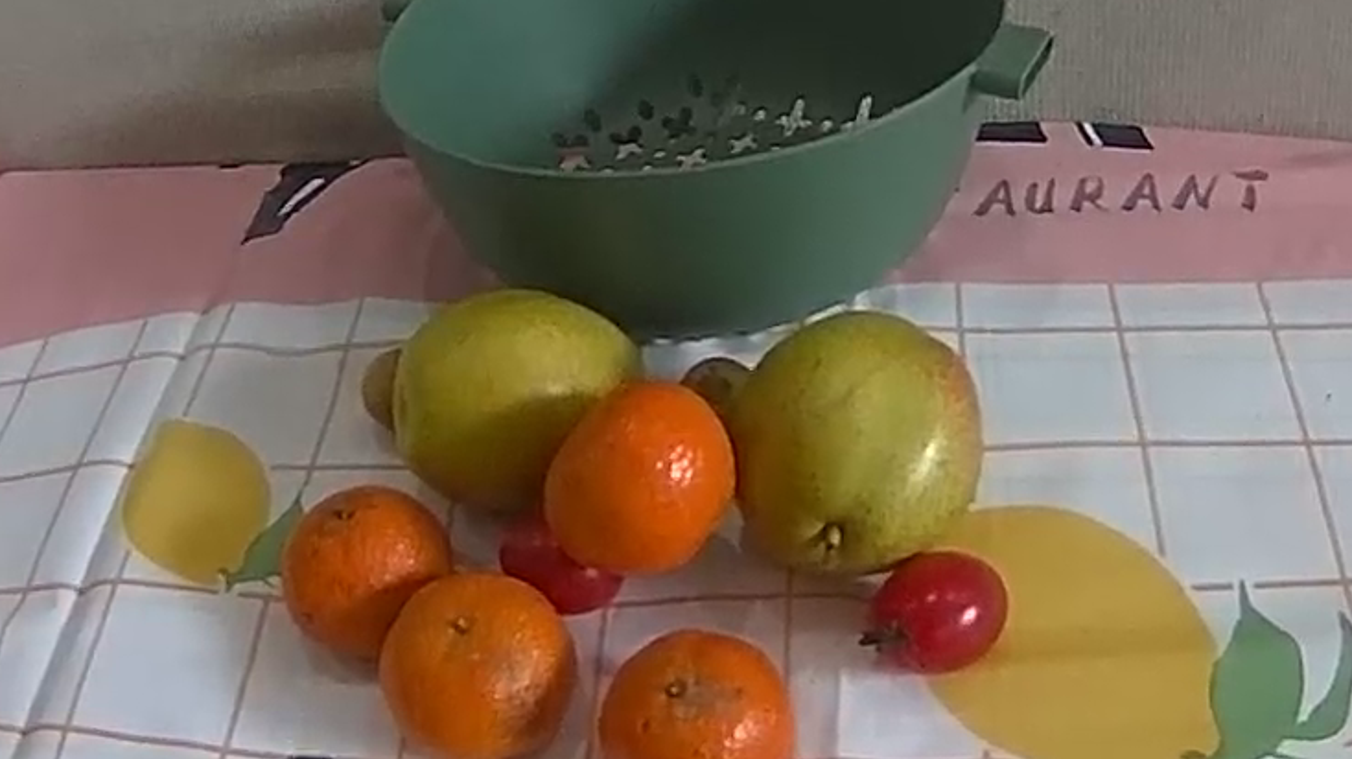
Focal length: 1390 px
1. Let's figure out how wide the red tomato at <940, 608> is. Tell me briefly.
3.0 centimetres or so.
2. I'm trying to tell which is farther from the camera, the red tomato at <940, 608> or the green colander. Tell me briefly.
The green colander.
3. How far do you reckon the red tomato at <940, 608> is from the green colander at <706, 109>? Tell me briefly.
25.8 centimetres
